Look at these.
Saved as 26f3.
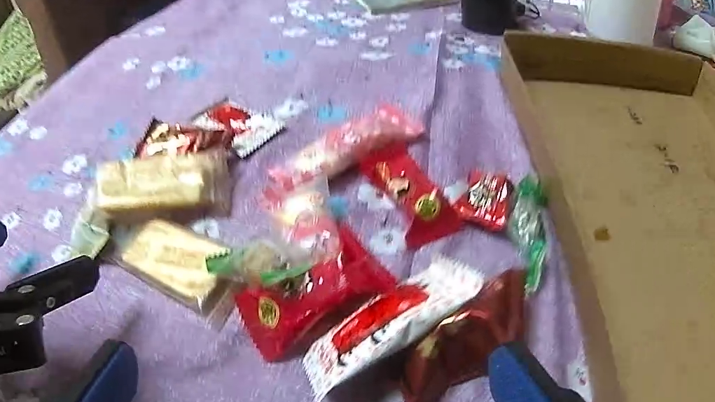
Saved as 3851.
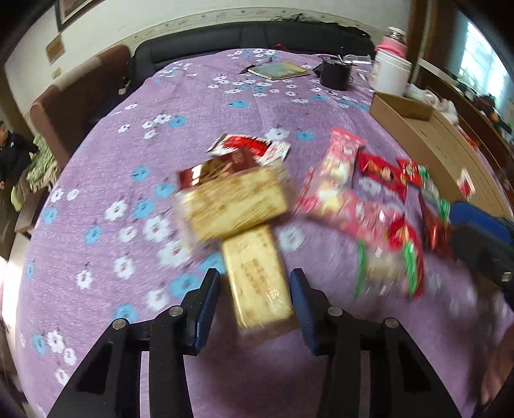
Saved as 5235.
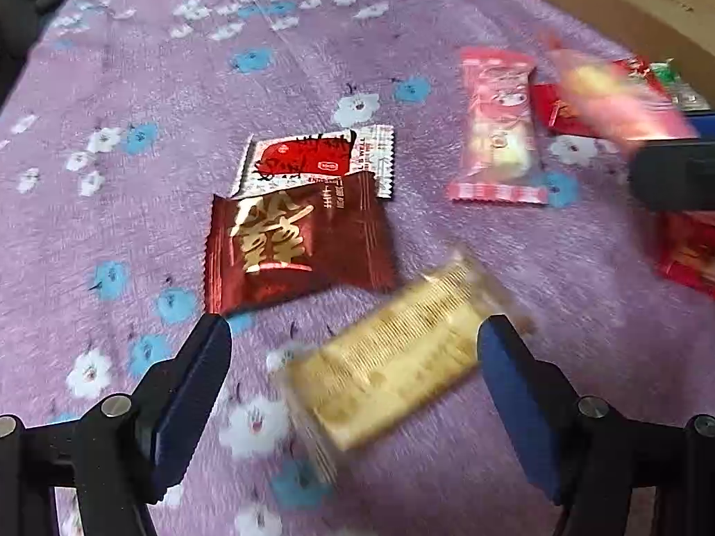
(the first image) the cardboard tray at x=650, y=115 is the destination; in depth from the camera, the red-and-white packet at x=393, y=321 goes farther
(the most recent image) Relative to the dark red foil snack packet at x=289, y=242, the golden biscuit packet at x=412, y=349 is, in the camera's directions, 4.4 cm right, 3.4 cm down and 2.0 cm back.
